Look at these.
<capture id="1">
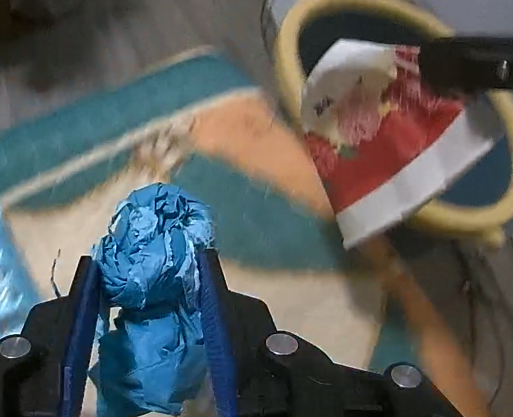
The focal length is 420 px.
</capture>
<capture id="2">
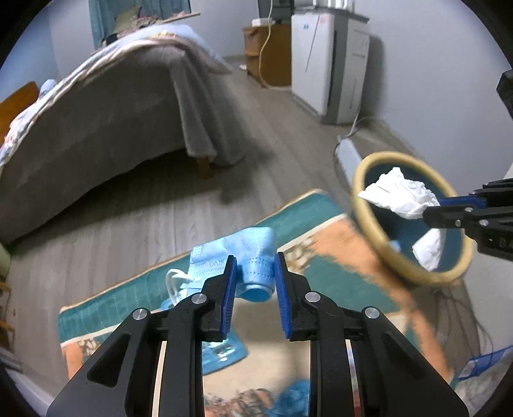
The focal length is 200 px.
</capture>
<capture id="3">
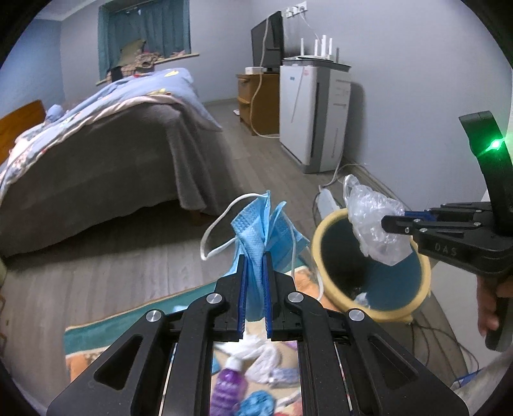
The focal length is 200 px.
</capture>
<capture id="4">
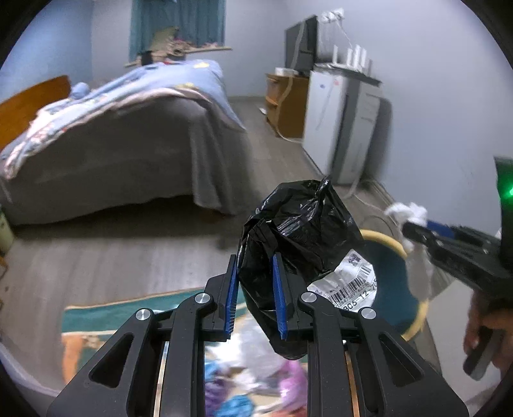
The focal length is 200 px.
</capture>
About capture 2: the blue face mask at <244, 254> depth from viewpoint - 13.5 cm
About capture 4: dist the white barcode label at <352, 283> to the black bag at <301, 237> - 5.5 cm
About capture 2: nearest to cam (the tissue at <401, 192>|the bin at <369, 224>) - the tissue
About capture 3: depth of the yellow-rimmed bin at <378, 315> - 22.1 cm
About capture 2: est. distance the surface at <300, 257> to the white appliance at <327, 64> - 82.7 cm
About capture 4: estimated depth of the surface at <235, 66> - 230.7 cm
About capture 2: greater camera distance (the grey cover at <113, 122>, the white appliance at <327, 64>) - the white appliance
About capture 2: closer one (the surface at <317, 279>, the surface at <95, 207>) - the surface at <317, 279>
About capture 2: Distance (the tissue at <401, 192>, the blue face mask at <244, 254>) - 14.0 cm
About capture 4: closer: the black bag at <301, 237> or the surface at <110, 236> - the black bag at <301, 237>
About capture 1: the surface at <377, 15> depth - 38.6 cm
